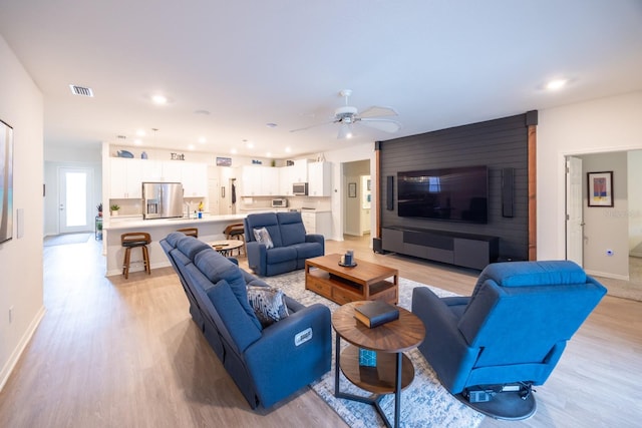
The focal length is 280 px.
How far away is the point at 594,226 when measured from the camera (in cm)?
472

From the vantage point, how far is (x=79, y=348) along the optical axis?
2.57m

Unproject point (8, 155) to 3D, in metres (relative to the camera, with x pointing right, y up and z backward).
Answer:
(-2.50, 0.46, -2.23)

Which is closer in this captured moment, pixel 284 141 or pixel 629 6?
pixel 629 6

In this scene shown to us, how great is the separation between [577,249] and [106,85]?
716 centimetres

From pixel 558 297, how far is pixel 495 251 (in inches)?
147

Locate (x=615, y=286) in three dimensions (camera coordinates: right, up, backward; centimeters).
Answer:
(433, -106, -410)

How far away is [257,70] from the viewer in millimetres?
2955

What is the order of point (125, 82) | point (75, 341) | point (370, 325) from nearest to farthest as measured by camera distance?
point (370, 325) → point (75, 341) → point (125, 82)

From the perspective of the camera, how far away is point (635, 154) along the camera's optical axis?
4.90m

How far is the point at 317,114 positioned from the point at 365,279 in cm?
274

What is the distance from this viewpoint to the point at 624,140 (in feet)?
12.1

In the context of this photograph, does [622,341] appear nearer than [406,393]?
No

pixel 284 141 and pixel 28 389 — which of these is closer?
pixel 28 389

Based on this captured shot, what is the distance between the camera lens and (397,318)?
6.09 feet

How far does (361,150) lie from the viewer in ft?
24.4

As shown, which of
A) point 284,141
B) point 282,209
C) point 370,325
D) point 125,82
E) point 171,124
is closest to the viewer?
point 370,325

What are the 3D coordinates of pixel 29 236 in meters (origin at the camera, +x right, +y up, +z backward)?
(-3.01, -0.23, -2.88)

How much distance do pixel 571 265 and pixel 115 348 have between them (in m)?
3.57

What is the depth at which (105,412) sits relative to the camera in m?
1.82

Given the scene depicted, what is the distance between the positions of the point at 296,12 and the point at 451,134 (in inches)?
176

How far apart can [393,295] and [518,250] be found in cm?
274

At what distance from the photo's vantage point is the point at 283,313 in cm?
198
